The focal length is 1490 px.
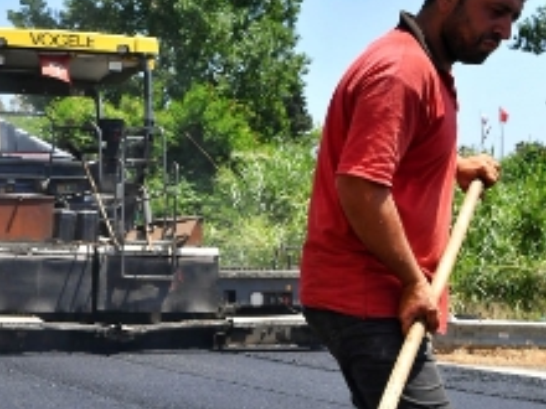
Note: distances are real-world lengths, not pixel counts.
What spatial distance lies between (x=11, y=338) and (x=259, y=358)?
2179mm

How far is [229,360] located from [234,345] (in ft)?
2.56

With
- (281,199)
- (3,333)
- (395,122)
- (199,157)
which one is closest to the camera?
(395,122)

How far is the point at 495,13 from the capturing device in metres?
4.07

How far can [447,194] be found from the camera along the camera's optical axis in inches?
161

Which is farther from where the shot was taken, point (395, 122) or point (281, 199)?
point (281, 199)

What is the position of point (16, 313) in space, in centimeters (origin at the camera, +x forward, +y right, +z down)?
(1263, -220, 94)

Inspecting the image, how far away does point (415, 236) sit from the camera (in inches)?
158

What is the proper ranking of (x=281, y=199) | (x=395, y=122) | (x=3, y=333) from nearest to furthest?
(x=395, y=122) < (x=3, y=333) < (x=281, y=199)

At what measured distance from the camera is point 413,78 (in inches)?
151

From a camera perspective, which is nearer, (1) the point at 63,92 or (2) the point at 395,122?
(2) the point at 395,122

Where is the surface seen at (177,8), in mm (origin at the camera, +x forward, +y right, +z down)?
(36122, -2309, -4727)

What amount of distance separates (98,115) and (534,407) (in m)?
5.62

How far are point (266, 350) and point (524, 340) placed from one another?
2.38 meters

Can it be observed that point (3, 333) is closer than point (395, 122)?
No

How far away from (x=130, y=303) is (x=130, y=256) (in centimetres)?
42

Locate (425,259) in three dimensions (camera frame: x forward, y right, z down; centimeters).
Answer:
(404, 40, 15)

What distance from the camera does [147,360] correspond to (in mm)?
12602

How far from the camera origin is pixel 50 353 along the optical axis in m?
13.1

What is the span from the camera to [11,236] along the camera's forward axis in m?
13.1

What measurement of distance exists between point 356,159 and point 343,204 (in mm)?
118

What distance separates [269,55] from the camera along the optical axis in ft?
122

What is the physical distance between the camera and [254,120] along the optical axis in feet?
122
